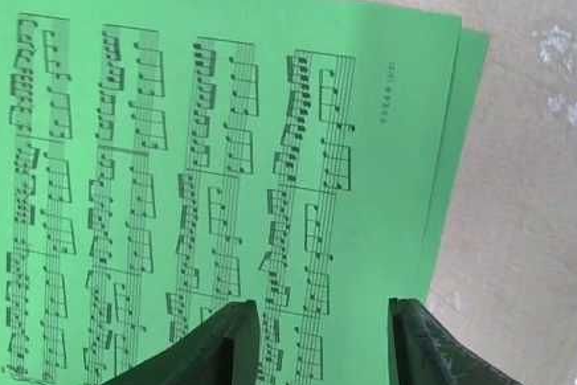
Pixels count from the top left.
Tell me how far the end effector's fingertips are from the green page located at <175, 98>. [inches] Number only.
4.9
